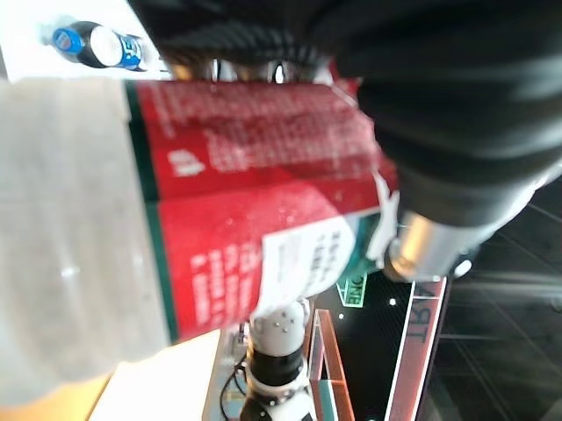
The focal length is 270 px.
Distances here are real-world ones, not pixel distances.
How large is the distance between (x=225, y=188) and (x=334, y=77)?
0.064 m

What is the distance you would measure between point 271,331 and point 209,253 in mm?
241

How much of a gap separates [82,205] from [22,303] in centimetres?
2.2

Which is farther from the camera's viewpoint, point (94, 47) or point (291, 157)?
point (94, 47)

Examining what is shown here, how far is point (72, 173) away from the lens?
0.207ft

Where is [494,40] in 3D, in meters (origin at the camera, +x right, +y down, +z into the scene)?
(0.033, -0.029, 0.043)

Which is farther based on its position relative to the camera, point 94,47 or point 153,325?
point 94,47

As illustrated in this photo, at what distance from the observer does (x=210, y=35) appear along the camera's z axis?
0.075 meters

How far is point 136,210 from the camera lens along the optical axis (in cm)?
6.6

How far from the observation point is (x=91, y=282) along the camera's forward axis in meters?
0.062

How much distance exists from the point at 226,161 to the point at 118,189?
0.027 metres

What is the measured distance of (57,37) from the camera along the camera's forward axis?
1.295 feet

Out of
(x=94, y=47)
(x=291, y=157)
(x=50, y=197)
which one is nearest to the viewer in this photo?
(x=50, y=197)

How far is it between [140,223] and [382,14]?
0.067 meters

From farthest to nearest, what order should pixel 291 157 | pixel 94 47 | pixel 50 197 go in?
pixel 94 47
pixel 291 157
pixel 50 197

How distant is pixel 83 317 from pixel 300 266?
0.058 metres

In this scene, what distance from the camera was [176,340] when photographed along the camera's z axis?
81 mm

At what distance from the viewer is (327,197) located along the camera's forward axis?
0.085 meters

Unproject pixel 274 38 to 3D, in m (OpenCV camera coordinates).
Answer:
(-0.004, -0.051, 0.074)

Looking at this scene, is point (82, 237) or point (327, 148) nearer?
point (82, 237)

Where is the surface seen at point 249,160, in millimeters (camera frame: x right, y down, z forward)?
(-11, -19, 78)

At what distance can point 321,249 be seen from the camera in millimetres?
90

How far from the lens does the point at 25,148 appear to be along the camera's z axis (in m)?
0.061
